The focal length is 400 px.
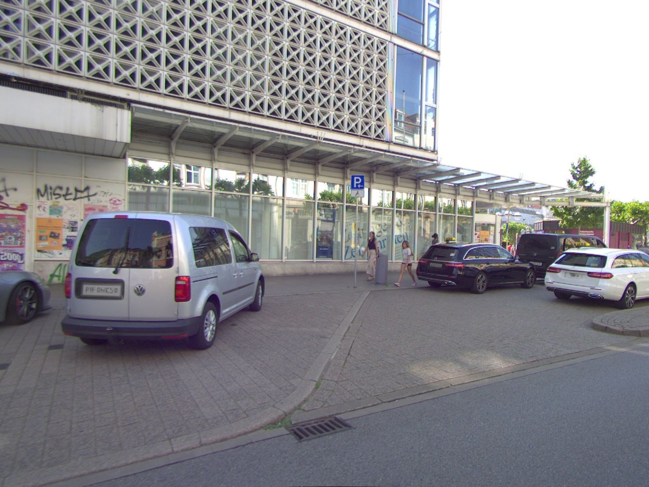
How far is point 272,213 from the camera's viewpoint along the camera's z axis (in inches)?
624

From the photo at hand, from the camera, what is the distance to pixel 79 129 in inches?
363

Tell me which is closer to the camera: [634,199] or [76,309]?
[76,309]

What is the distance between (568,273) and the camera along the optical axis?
10341mm

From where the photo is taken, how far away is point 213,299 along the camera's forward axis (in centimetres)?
583

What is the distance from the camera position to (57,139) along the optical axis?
36.8 ft

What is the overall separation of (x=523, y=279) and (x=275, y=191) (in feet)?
31.5

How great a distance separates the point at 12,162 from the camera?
35.3 feet

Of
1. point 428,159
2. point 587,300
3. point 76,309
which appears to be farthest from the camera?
point 428,159

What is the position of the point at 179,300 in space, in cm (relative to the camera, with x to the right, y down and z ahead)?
(-177, 67, 495)

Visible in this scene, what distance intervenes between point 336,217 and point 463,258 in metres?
6.10

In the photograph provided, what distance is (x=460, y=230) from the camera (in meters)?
20.5

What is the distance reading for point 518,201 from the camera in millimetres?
21939

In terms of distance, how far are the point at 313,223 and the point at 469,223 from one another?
9153 millimetres

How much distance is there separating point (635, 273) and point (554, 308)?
2994 millimetres

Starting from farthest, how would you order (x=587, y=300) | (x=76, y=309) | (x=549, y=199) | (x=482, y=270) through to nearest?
(x=549, y=199) → (x=482, y=270) → (x=587, y=300) → (x=76, y=309)

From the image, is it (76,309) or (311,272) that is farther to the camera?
(311,272)

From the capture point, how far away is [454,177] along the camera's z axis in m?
17.8

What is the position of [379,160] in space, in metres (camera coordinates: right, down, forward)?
(2.36, -3.40, 16.93)

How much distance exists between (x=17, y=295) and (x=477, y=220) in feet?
63.2

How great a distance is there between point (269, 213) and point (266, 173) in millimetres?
1679

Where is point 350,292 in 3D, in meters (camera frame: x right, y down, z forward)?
(0.71, 1.26, 10.69)

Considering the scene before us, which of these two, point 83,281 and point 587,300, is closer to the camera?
point 83,281
